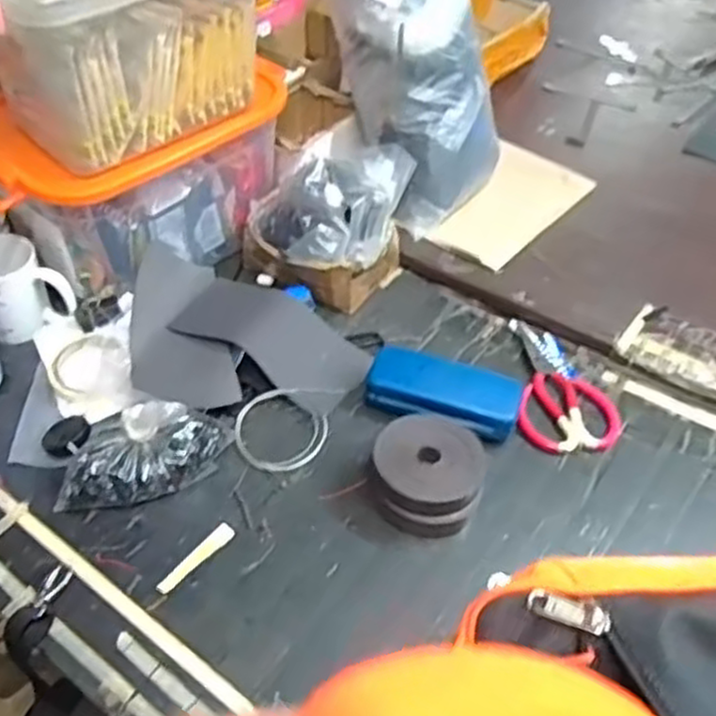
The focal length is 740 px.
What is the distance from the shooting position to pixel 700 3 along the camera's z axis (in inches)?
55.59

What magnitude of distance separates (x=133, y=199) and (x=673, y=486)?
2.002ft

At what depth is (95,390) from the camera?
738mm

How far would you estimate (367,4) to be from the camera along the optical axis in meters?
0.912

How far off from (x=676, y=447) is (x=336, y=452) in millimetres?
334

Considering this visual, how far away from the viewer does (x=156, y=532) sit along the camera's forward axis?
659 mm

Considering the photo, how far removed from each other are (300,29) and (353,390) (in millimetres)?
700

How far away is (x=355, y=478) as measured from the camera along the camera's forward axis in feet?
2.361

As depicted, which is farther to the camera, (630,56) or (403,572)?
(630,56)

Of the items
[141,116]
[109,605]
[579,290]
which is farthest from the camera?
[579,290]

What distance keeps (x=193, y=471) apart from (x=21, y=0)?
0.449 metres

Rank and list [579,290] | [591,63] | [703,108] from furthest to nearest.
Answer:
[591,63] → [703,108] → [579,290]

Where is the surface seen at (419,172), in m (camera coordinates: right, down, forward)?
(0.068, -0.222, 0.956)

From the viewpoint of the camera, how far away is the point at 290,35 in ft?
3.959

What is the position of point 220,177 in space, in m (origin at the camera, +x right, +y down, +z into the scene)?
(-0.164, -0.205, 0.866)

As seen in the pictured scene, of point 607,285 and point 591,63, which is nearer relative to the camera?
point 607,285

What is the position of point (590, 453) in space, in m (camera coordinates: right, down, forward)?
(0.222, 0.098, 0.766)

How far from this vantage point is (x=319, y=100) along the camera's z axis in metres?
1.072

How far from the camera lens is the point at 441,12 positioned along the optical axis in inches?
35.88

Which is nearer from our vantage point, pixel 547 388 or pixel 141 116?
pixel 141 116

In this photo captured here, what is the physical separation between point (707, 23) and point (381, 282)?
2.680ft

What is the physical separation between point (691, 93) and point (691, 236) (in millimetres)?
352

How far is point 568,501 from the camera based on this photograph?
2.371 feet
